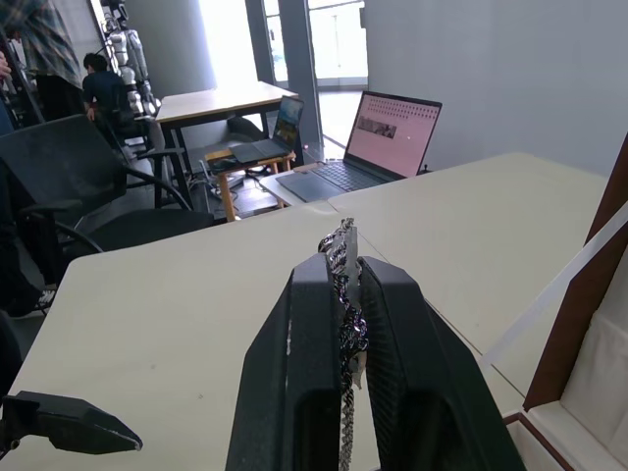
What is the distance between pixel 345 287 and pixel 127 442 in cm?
17.4

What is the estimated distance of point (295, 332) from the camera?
0.214ft

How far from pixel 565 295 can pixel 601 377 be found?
42 millimetres

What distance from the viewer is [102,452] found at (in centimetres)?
19.8

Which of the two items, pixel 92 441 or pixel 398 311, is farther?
pixel 92 441

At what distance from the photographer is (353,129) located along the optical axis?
119.4 cm

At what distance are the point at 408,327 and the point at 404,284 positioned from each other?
0.044 ft

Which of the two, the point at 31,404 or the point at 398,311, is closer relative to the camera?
the point at 398,311

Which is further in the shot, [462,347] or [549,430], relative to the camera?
[549,430]

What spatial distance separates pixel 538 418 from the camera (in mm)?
201

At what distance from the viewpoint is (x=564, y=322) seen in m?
0.19

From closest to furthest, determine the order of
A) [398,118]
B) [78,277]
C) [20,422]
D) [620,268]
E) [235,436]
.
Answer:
[235,436] → [620,268] → [20,422] → [78,277] → [398,118]

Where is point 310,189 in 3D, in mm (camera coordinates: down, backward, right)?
(-120, -1063, -4)

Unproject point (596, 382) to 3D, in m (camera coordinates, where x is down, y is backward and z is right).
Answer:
(0.072, -0.183, 0.138)

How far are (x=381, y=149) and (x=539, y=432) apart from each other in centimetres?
95.3

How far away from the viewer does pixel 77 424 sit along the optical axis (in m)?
0.19

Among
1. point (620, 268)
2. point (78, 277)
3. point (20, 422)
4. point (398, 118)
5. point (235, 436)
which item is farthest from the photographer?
point (398, 118)

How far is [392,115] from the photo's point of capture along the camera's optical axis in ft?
3.44

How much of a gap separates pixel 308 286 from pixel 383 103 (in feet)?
3.57

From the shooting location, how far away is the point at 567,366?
19.7cm

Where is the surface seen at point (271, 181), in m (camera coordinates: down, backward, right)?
(-0.158, -1.164, -0.123)

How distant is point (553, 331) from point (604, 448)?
0.194ft

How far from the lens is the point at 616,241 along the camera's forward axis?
6.51 inches
